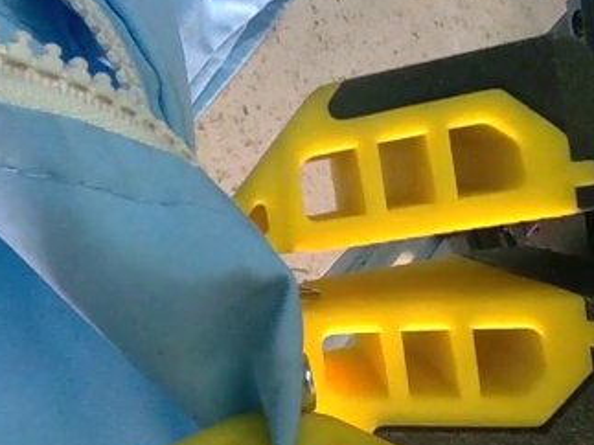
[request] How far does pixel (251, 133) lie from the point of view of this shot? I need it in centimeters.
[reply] I'd estimate 28.4 cm.
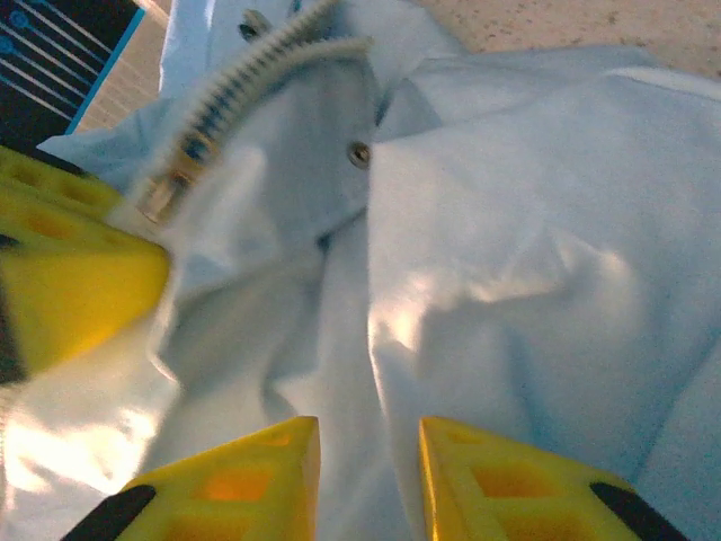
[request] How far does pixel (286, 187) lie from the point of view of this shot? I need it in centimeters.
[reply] I'd estimate 12.3 cm.
